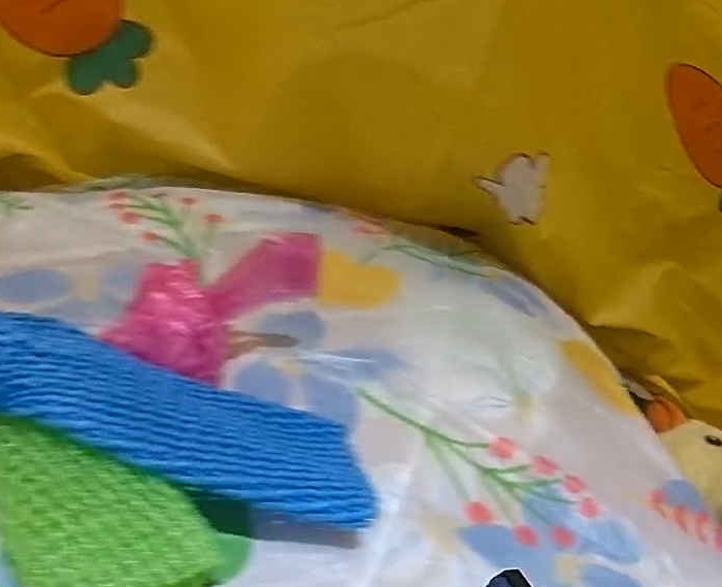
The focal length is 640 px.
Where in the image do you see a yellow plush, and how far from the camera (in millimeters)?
[709,450], 457 millimeters

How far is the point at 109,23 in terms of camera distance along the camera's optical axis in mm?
383

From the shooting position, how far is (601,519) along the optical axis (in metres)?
0.29

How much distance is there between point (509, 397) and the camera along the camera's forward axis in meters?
0.34

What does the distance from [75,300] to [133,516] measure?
16.4 centimetres

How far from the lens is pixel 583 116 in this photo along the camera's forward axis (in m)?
0.47

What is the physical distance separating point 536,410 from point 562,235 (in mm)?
200

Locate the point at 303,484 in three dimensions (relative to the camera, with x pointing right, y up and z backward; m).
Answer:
(-0.020, -0.068, -0.216)

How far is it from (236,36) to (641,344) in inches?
18.50

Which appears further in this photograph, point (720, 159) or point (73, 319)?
point (720, 159)

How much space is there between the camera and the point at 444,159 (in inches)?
16.40

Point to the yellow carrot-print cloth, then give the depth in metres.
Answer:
(403, 20), 0.352 metres

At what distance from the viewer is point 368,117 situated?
399mm

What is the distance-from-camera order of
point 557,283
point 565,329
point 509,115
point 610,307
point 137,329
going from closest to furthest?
point 137,329, point 509,115, point 565,329, point 557,283, point 610,307

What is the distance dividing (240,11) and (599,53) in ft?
0.91

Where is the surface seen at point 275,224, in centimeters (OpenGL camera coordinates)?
(-5.6, 4.7, -41.9)

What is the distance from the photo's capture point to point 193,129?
16.54 inches

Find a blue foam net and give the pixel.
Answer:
(136, 409)

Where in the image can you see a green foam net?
[99,537]

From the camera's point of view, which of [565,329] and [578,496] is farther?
[565,329]

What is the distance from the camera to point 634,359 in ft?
1.99
